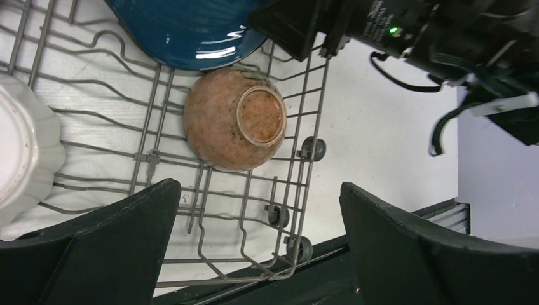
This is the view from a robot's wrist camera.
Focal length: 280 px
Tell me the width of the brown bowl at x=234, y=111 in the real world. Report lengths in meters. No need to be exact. 0.11 meters
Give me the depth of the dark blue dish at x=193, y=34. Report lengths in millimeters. 286 millimeters
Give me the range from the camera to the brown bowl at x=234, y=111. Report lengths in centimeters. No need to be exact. 28 centimeters
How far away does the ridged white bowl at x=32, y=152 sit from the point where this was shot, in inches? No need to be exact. 8 inches
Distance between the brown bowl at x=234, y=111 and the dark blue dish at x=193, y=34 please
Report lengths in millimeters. 93 millimeters
